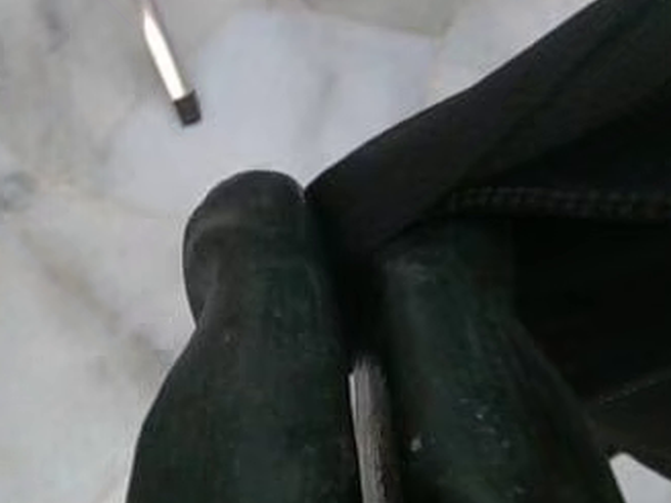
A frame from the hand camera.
nearer to lens (pixel 618,25 / pixel 86,499):
Pixel 618,25
camera range gap pixel 64,23 over pixel 438,230:
896 millimetres
pixel 219,125 camera distance:
861 millimetres
estimated depth of pixel 113,225:
841 millimetres
camera depth of pixel 567,168:
81 millimetres
pixel 618,25–pixel 113,225 distance:
803 millimetres
real distance pixel 219,125 to pixel 438,230:
804 millimetres
